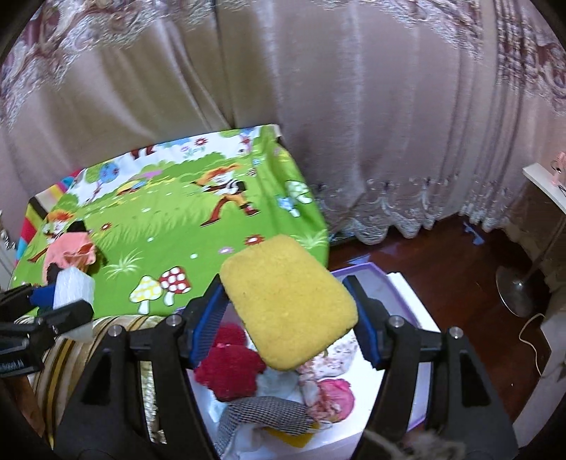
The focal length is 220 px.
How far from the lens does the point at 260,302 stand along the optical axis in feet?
0.308

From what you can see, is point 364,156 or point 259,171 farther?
point 364,156

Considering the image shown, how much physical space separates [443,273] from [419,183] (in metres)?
0.550

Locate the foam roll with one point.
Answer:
[73,286]

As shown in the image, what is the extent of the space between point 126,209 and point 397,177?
94.8 cm

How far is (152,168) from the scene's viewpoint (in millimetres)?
643

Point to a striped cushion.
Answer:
(70, 354)

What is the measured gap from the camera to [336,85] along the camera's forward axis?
563 millimetres

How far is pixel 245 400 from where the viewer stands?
0.200 metres

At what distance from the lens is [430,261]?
3.373 ft

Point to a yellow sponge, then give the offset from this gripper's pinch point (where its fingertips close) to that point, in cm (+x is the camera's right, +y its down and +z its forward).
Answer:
(286, 304), offset (-0.1, 0.1, -3.7)

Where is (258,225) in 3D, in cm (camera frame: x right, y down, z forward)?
(-5.1, 0.9, 39.7)

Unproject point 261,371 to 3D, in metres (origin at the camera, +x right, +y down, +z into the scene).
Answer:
(-0.034, 0.215, 0.254)

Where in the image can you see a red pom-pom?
[229, 367]

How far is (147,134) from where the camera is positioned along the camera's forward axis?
613 millimetres

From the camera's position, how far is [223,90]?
0.595 meters

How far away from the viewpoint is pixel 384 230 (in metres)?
0.995

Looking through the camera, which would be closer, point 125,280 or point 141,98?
point 125,280

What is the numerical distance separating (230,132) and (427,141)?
29.81 inches

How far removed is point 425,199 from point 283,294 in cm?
104.9

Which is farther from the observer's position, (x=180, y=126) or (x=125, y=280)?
(x=180, y=126)
